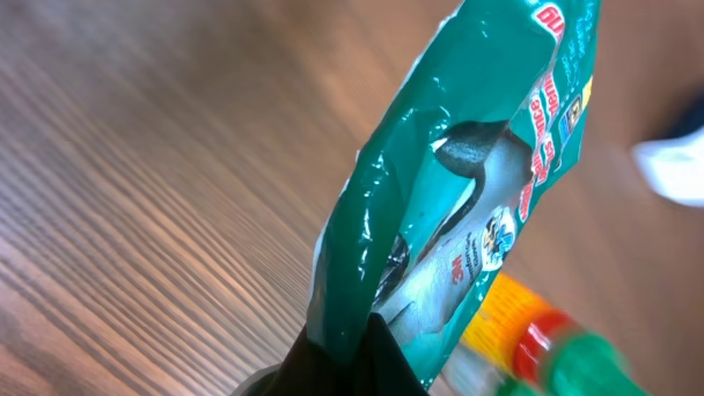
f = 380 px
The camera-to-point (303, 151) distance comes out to 27.1 cm.
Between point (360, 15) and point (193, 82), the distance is 12.6 cm.
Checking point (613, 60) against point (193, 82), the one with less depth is point (193, 82).
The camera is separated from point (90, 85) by 21.8 cm.
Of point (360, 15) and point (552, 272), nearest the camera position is point (360, 15).
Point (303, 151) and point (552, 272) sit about 28.9 cm from each other.
